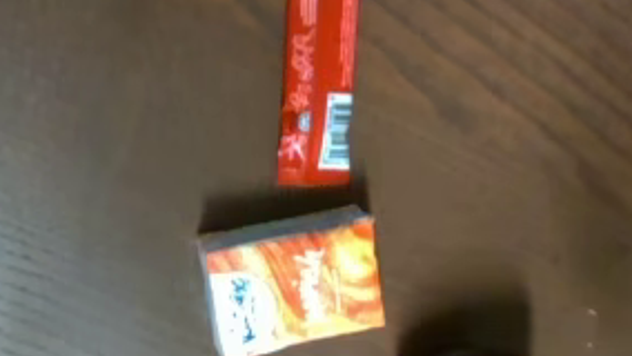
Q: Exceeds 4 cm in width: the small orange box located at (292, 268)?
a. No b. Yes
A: b.
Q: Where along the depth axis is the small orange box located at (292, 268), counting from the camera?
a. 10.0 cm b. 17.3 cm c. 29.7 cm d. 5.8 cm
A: c.
